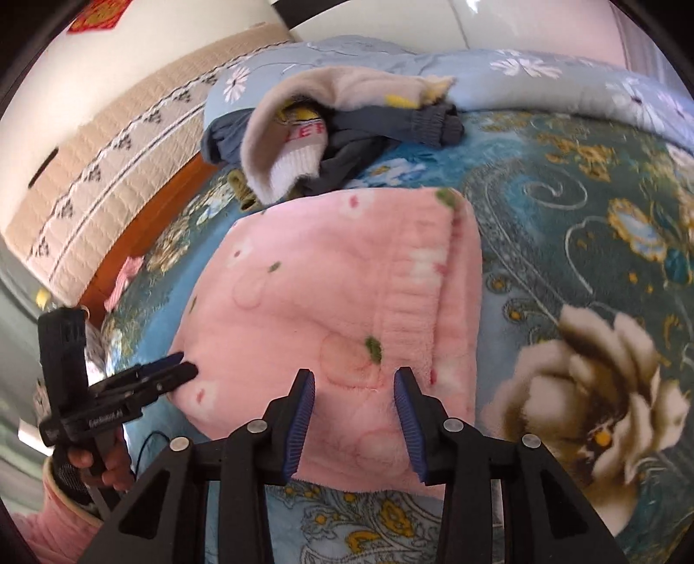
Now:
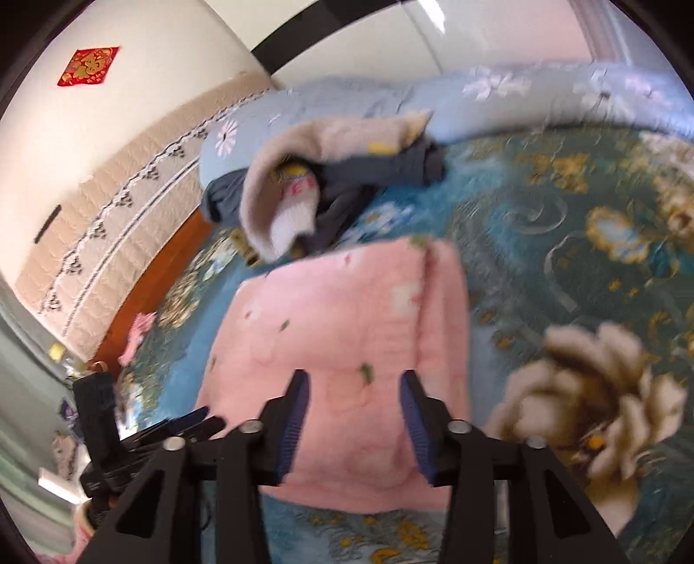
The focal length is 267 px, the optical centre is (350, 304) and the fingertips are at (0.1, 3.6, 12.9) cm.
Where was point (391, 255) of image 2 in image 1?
[410, 206]
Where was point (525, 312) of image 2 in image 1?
[539, 287]
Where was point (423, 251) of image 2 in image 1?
[451, 210]
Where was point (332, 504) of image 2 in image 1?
[312, 477]
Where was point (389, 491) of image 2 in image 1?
[379, 474]
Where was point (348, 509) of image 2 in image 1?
[329, 484]
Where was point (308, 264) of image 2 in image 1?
[307, 202]
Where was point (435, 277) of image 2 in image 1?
[460, 239]
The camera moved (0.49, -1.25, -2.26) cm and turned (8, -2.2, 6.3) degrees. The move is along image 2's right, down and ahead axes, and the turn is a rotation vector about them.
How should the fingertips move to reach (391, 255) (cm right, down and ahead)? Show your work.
Same point in image 1: (410, 206)
Lens distortion: too large to triangulate
Depth by eye ≈ 19.4 cm
Right of the camera = (x − centre x) × depth / focal length = (391 − 350) × 19.4 / 267 = 3.0 cm
Down from the camera = (y − centre y) × depth / focal length = (255 − 304) × 19.4 / 267 = -3.6 cm
Offset = (right, down, depth) − fingertips = (3.0, -3.6, 19.4) − (0.1, 3.6, 12.9) = (2.9, -7.2, 6.5) cm
If I closed now, would that point be between the fingertips? no
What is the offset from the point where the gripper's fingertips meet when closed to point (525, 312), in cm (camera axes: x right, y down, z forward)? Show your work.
Same point in image 1: (539, 287)
Lens distortion: too large to triangulate
Depth by eye ≈ 17.0 cm
Right of the camera ≈ 13.2 cm
Down from the camera ≈ 0.6 cm
Offset = (right, down, depth) − fingertips = (13.2, 0.6, 17.0) − (0.1, 3.6, 12.9) = (13.1, -3.0, 4.1) cm
If I closed now, would that point be between the fingertips? no
